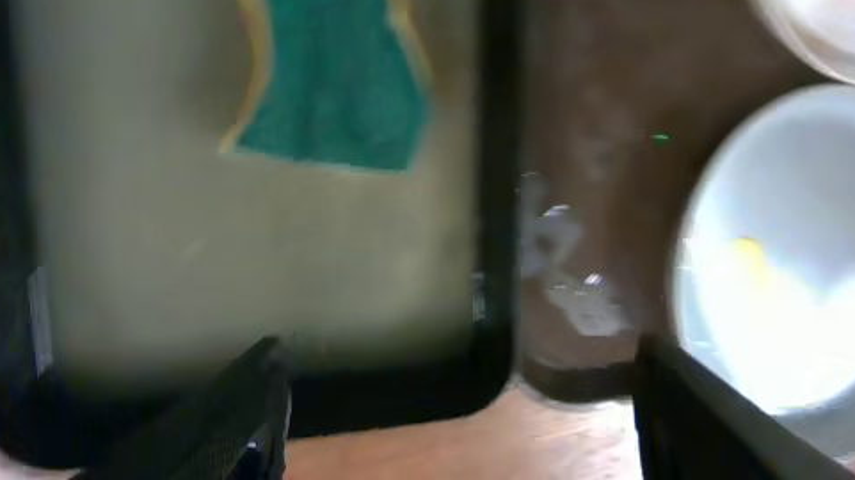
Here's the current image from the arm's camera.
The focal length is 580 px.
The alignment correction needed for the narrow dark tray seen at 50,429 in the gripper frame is 15 cm to the left and 11 cm down.
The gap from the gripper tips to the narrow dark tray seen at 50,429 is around 20 cm.
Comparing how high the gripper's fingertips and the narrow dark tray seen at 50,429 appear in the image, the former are higher.
